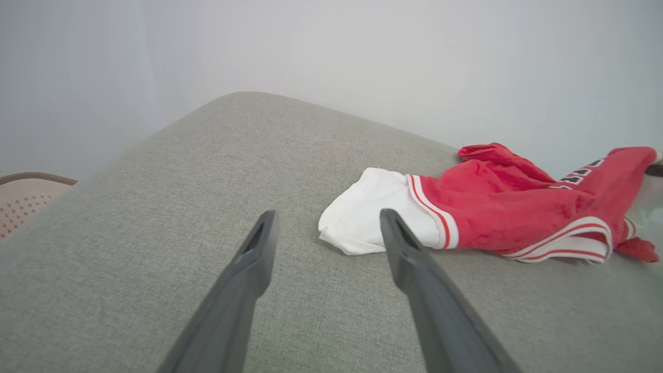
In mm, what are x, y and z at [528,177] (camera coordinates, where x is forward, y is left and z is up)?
(331, -262, 3)

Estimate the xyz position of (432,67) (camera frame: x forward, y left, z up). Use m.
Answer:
(0.552, -0.223, 0.248)

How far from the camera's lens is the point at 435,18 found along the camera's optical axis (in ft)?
1.635

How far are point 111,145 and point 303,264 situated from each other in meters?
0.800

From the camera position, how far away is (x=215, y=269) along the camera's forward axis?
0.646 ft

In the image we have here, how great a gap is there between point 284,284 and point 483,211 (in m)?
0.190

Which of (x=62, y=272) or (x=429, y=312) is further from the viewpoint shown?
(x=62, y=272)

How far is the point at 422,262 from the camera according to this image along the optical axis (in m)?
0.074

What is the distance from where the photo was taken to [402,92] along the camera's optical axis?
0.596m

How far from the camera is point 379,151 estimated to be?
14.69 inches

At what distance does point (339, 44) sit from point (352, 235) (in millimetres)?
485

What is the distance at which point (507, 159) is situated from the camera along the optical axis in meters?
0.352

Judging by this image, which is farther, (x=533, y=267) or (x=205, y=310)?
(x=533, y=267)

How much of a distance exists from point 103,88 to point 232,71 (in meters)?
0.327

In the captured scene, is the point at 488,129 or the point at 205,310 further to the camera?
the point at 488,129

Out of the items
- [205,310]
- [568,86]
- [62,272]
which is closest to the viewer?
[205,310]

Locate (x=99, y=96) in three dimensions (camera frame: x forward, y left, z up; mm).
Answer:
(624, 588, 214)

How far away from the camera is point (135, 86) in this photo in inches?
26.84

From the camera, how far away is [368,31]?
533 mm

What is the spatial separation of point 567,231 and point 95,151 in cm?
99.6

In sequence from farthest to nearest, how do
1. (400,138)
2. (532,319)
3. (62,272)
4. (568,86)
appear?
(568,86), (400,138), (532,319), (62,272)

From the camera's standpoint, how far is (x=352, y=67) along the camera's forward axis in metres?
0.583

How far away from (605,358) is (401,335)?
191 millimetres
